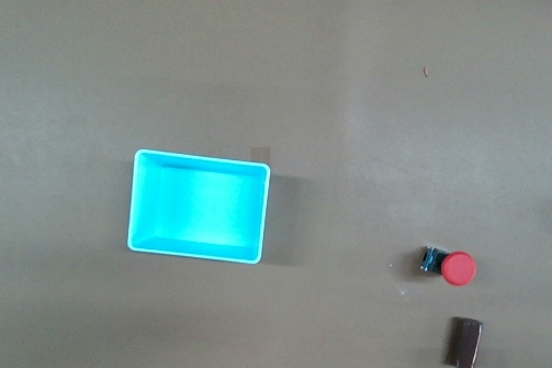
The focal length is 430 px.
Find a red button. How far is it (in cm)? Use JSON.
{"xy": [458, 265], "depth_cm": 47.3}
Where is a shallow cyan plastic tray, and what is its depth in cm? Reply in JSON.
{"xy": [199, 207], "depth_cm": 52.8}
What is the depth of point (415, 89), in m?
0.519
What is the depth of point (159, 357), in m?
0.544
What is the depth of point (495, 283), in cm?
55.0
